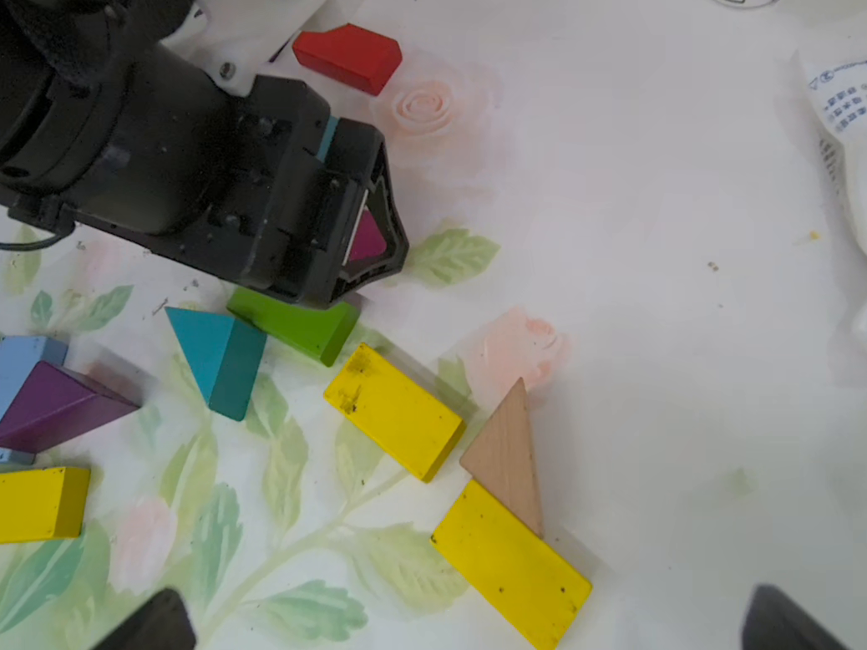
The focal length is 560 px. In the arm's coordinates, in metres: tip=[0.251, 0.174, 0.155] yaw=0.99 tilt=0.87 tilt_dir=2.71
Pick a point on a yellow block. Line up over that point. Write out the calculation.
Yellow block: pixel (509, 566)
Going straight down, the gripper lands at: (525, 573)
Error right in the picture ≈ -0.006 m
Error up in the picture ≈ 0.002 m
Picture right, in the arm's axes = (cos(yaw), sin(yaw)) = (cos(0.99), sin(0.99)) = (0.549, 0.836)
Picture up, in the arm's axes = (-sin(yaw), cos(yaw)) = (-0.836, 0.549)
Move = error right · picture right + error up · picture up = -0.006 · (0.549, 0.836) + 0.002 · (-0.836, 0.549) = (-0.005, -0.004) m
New position = tip + move = (0.251, 0.174) + (-0.005, -0.004) = (0.246, 0.170) m
Length of the move = √((-0.005)² + (-0.004)²) = 0.006 m
Lined up already (within 0.02 m)? 0.006 < 0.02, so yes
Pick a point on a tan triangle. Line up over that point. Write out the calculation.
Tan triangle: pixel (506, 454)
Going straight down, the gripper lands at: (525, 573)
Error right in the picture ≈ -0.005 m
Error up in the picture ≈ 0.040 m
Picture right, in the arm's axes = (cos(yaw), sin(yaw)) = (cos(0.99), sin(0.99)) = (0.549, 0.836)
Picture up, in the arm's axes = (-sin(yaw), cos(yaw)) = (-0.836, 0.549)
Move = error right · picture right + error up · picture up = -0.005 · (0.549, 0.836) + 0.040 · (-0.836, 0.549) = (-0.036, 0.018) m
New position = tip + move = (0.251, 0.174) + (-0.036, 0.018) = (0.215, 0.192) m
Length of the move = √((-0.036)² + 0.018²) = 0.040 m
Lined up already (within 0.02 m)? 0.040 ≥ 0.02, so no
